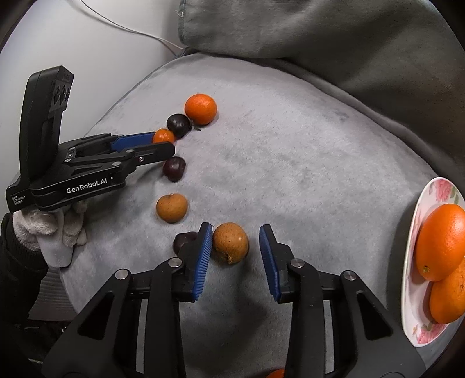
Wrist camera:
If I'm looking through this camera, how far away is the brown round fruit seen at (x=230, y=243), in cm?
12 centimetres

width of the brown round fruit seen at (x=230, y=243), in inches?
1 inch

